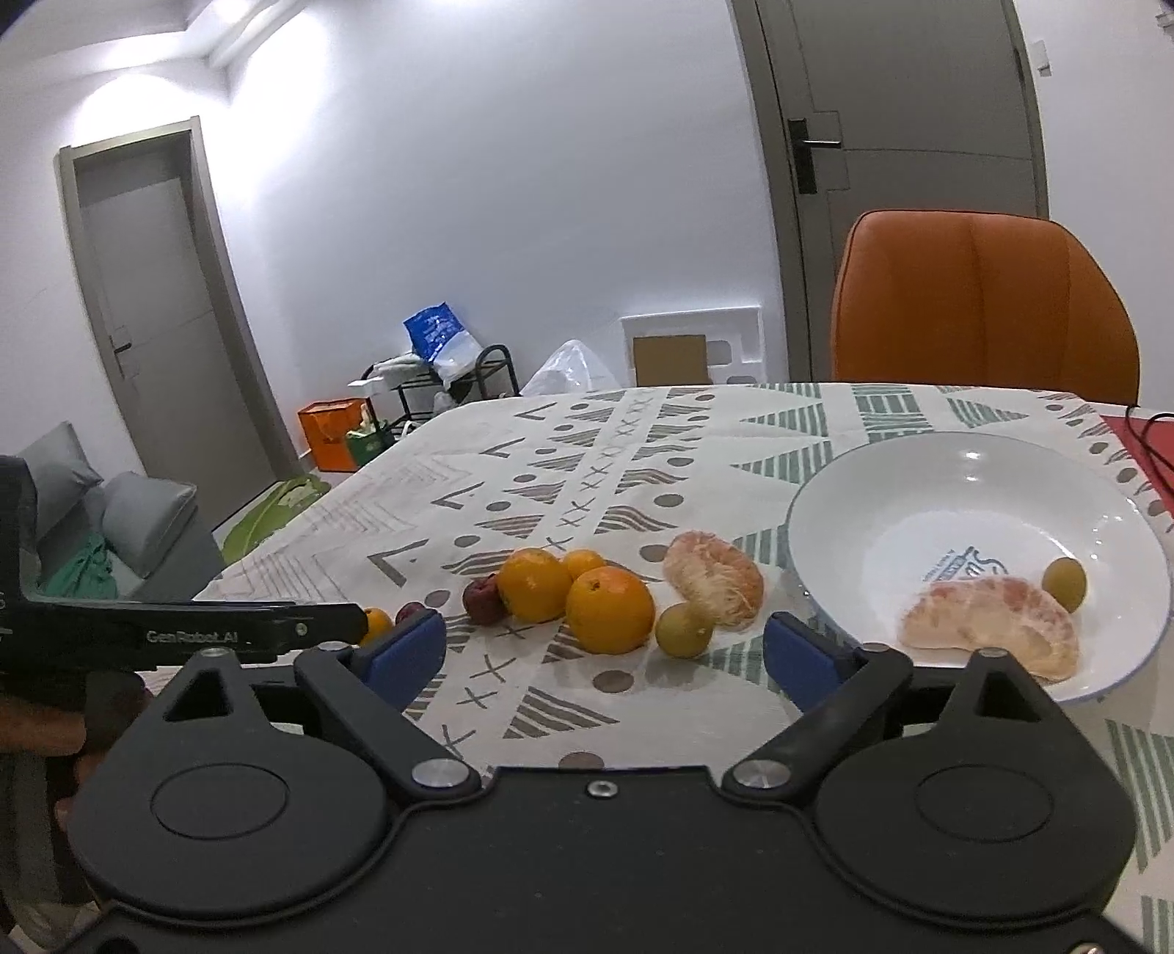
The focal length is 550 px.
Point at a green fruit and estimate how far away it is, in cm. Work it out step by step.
Location: (682, 627)
Edge pixels: (661, 614), (704, 649)
Span in the image = sqrt((704 - 661)^2 + (649 - 614)^2) = 55 px
Physical span ≈ 2.5 cm
Depth = focal length * physical span / span in the image = 550 * 2.5 / 55 = 25.0 cm
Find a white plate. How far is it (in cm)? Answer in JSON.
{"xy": [902, 514], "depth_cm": 27.9}
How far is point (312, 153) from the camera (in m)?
1.81
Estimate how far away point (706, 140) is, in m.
1.38
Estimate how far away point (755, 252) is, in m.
1.52
